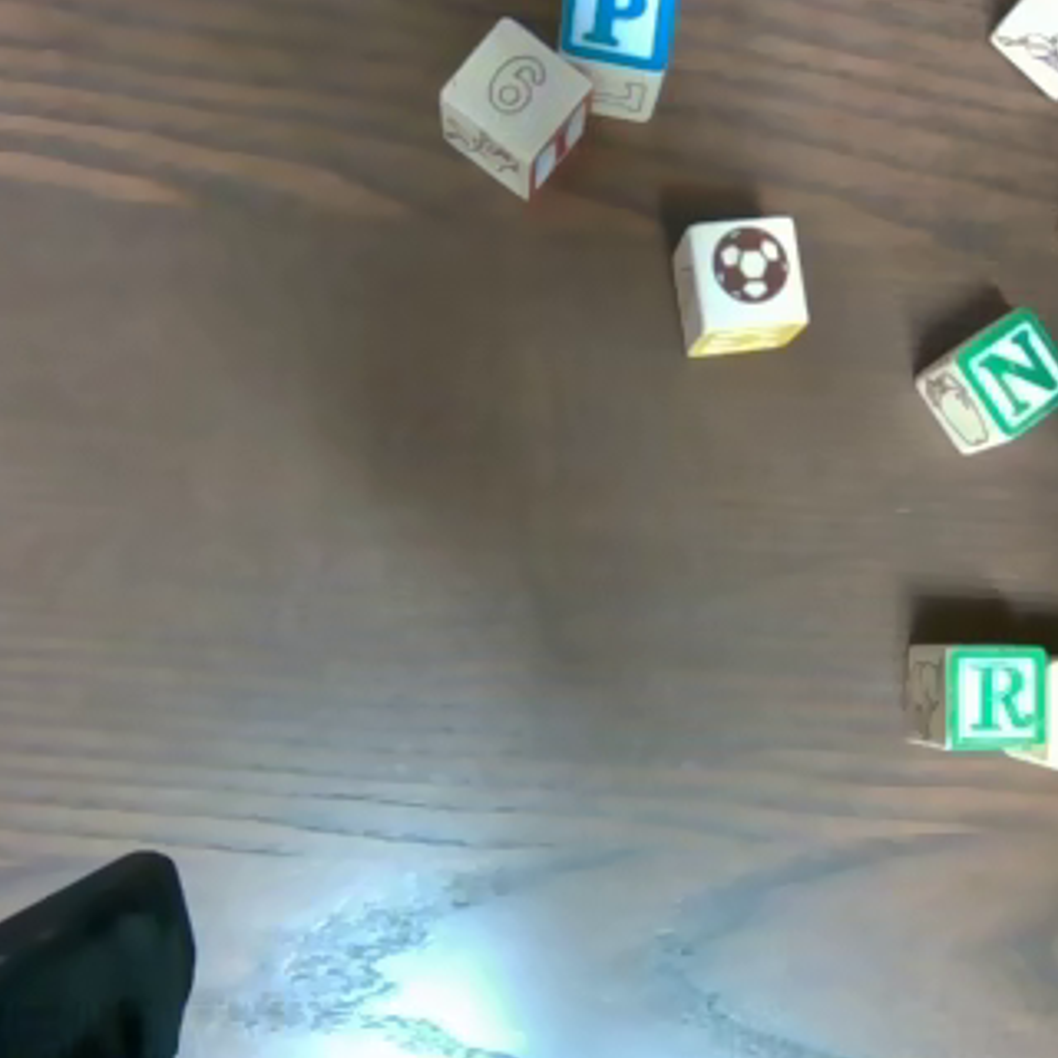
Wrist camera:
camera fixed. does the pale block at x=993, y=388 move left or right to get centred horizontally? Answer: Left.
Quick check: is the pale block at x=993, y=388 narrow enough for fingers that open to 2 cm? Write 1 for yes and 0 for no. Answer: 0
